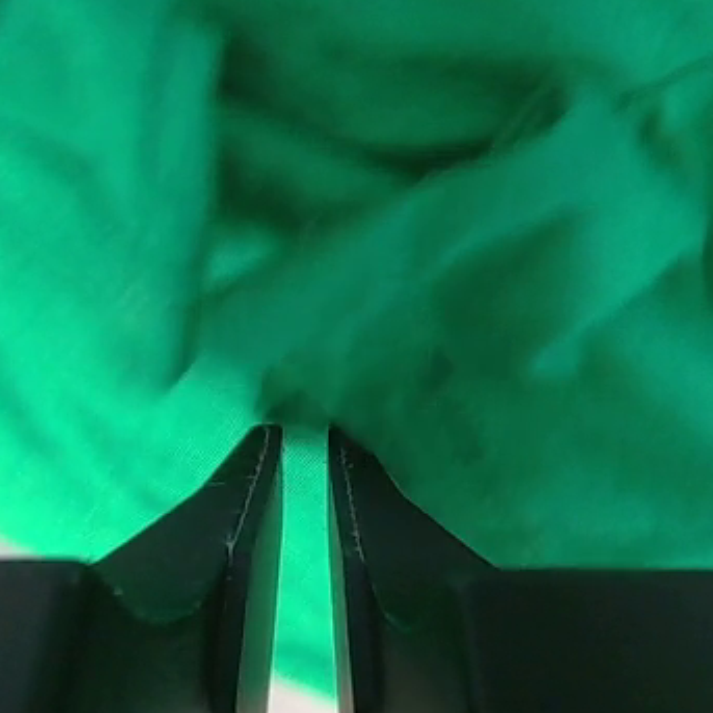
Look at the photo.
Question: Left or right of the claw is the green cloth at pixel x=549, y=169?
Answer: right

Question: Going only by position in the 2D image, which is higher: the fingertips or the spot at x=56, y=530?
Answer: the fingertips

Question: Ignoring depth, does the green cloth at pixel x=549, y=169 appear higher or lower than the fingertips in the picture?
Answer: higher

